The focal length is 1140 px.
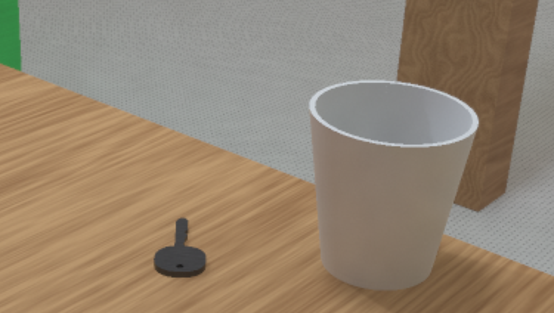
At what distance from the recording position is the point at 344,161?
574 millimetres

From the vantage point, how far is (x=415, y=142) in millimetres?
641

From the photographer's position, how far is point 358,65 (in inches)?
114.79

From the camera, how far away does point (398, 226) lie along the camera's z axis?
1.921 feet

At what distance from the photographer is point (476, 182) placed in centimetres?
218.4

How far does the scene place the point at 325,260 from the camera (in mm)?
622
